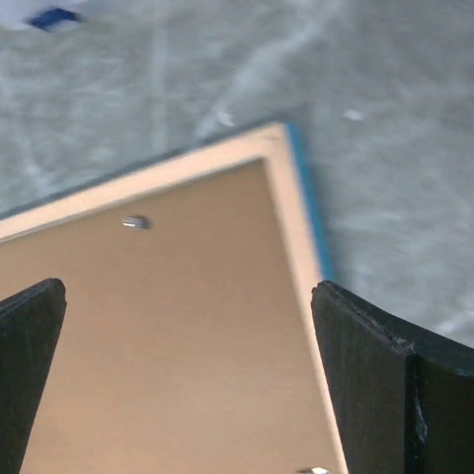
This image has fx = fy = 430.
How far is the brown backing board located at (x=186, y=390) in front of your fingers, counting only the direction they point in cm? 3.2
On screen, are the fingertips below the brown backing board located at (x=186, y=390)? no
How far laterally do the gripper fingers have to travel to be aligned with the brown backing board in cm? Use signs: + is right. -0.8
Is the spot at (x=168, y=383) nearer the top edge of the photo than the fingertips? no
